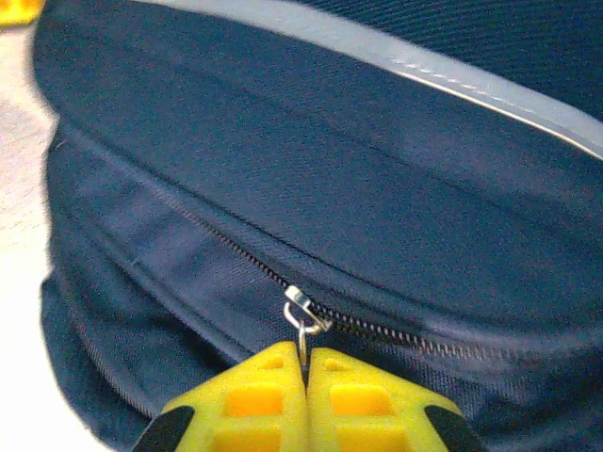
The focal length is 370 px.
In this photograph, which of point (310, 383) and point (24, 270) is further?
point (24, 270)

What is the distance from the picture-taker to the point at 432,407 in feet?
0.203

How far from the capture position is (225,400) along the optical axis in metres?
0.066

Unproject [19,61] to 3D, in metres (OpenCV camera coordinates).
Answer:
(-0.273, -0.162, 0.352)

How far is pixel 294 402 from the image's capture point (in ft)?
0.211

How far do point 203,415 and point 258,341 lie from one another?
45 mm

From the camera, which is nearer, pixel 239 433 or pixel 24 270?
pixel 239 433

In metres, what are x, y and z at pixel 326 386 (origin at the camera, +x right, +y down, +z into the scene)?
(0.004, 0.030, 0.069)

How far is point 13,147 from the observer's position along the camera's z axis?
1.034ft

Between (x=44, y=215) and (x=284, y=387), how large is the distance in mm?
288

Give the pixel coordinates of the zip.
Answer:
(300, 298)

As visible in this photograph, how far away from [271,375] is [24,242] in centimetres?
28.7

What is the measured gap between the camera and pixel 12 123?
1.068 ft

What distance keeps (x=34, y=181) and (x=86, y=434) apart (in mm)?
201

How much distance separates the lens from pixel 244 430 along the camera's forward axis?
5.8 centimetres

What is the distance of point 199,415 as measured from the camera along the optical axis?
0.060 metres

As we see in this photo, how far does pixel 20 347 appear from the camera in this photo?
0.795 ft
